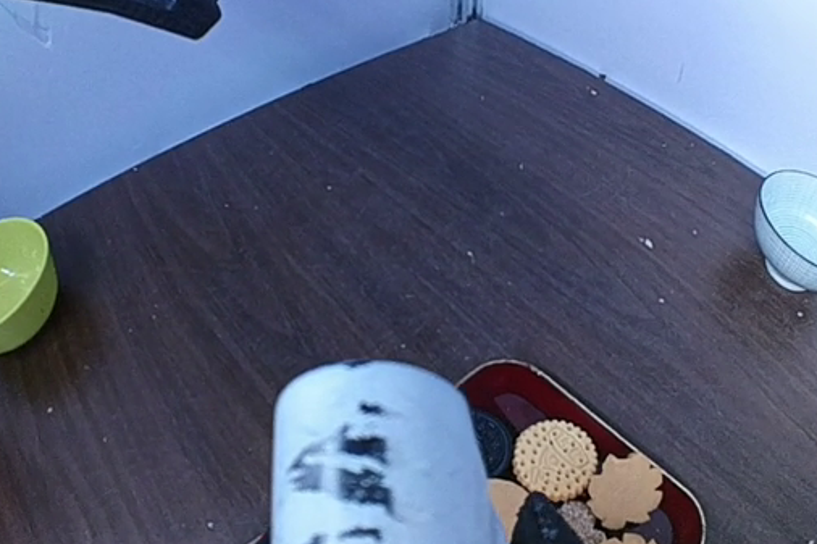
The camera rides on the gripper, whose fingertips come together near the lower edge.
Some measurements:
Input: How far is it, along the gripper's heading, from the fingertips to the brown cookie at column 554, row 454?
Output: About 13.9 cm, forward only.
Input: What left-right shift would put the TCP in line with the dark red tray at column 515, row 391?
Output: Probably 6.0 cm to the right.
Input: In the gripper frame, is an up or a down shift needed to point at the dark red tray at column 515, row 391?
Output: For pointing at the dark red tray at column 515, row 391, the required vertical shift in the gripper's frame is down.
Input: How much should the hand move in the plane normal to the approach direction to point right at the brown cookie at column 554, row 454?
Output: To center the brown cookie at column 554, row 454 on the tool axis, the gripper moves 7.7 cm to the right and 13.8 cm down.
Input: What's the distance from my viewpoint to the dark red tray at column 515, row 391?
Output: Roughly 30.9 cm.
